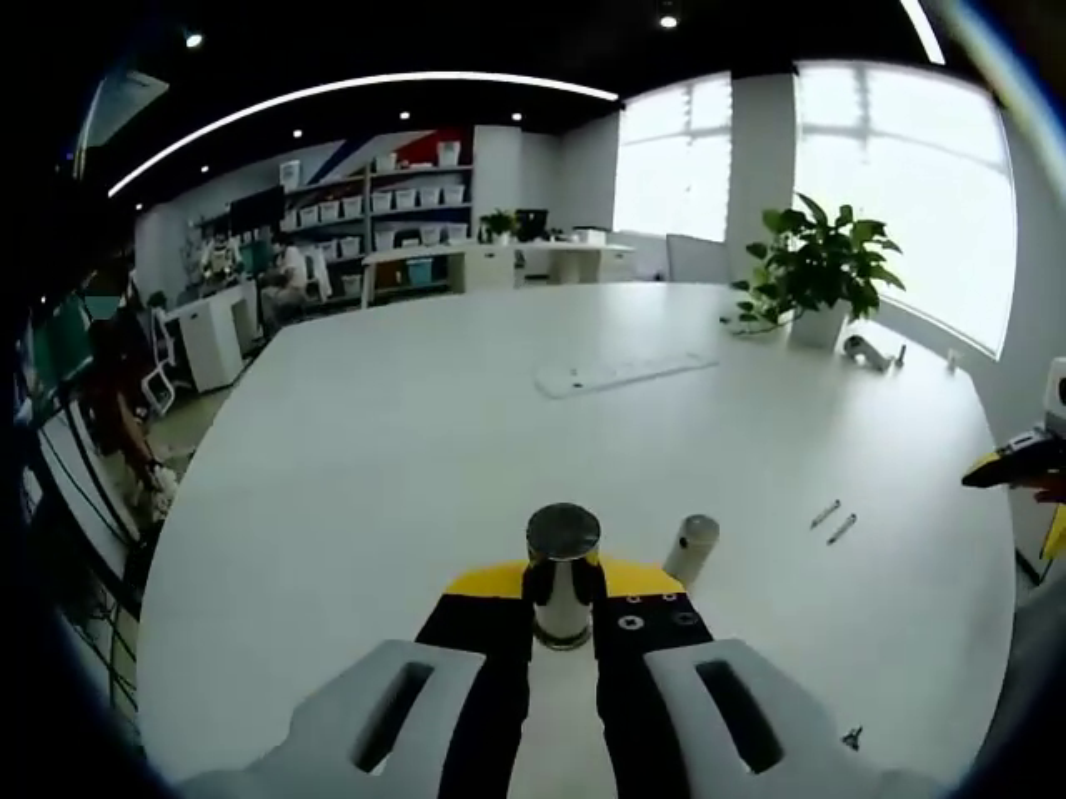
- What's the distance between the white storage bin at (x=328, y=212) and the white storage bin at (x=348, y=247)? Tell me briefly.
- About 63.3cm.
